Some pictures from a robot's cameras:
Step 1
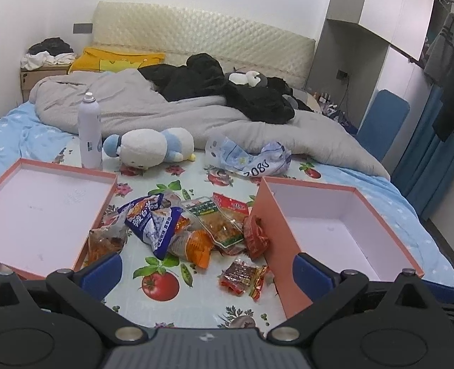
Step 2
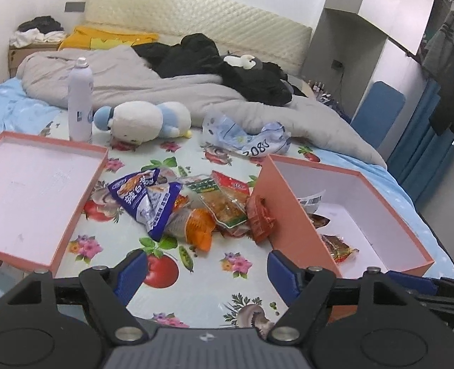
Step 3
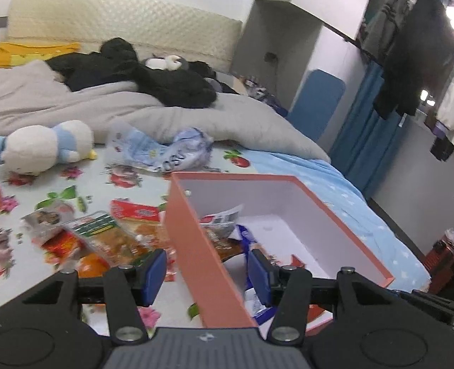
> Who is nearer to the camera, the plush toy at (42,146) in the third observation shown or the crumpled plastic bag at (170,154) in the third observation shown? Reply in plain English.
It's the plush toy.
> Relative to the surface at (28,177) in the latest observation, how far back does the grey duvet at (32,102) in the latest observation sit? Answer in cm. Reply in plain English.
16.3 cm, approximately.
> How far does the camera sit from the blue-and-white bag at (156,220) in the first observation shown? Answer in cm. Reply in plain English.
About 52.7 cm from the camera.
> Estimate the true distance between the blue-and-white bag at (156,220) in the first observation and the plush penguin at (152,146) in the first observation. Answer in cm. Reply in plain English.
Approximately 24.7 cm.
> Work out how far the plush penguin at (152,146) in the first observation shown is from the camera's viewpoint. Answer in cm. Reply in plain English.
68.9 cm or so.
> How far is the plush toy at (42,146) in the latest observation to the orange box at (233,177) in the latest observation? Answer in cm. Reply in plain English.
That's roughly 41.7 cm.
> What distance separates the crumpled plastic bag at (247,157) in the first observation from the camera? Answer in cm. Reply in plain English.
That's 88.5 cm.
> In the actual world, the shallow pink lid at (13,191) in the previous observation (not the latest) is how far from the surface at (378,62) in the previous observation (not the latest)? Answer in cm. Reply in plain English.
About 234.3 cm apart.
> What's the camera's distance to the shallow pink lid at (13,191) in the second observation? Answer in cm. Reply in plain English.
Roughly 40.8 cm from the viewpoint.
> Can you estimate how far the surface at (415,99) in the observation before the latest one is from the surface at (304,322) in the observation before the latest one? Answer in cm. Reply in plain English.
It comes to 280.0 cm.
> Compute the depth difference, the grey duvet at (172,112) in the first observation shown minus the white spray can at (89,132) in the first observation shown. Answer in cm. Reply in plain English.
Depth difference is 34.7 cm.
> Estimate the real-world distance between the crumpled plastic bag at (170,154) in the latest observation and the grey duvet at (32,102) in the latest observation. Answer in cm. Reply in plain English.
That's roughly 51.2 cm.
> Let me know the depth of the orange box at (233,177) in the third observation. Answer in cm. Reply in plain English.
Somewhere near 54.9 cm.
